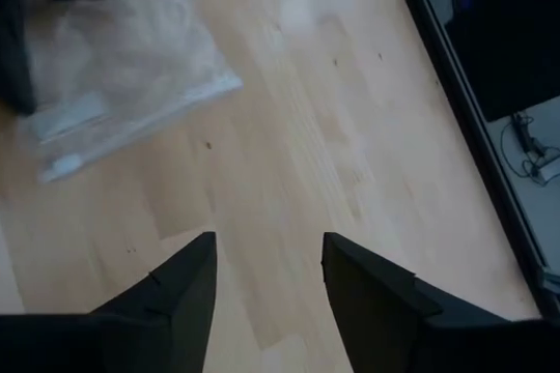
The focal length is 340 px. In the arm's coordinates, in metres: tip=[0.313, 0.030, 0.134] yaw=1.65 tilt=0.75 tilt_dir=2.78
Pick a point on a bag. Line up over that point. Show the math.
Bag: pixel (120, 72)
Spot straight below the gripper: (178, 270)
Offset right in the image ≈ -0.054 m
Offset up in the image ≈ 0.144 m
Image right, in the arm's axes = (cos(yaw), sin(yaw)) = (cos(1.65), sin(1.65)) = (-0.079, 0.997)
Image up, in the arm's axes = (-sin(yaw), cos(yaw)) = (-0.997, -0.079)
Move = offset right * image right + offset up * image up = -0.054 * (-0.079, 0.997) + 0.144 * (-0.997, -0.079) = (-0.139, -0.065) m
Goal = tip + move = (0.313, 0.030) + (-0.139, -0.065) = (0.174, -0.035) m
Length of the move = sqrt((-0.139)^2 + (-0.065)^2) = 0.153 m
Lined up already (within 0.02 m)? 0.153 >= 0.02, so no
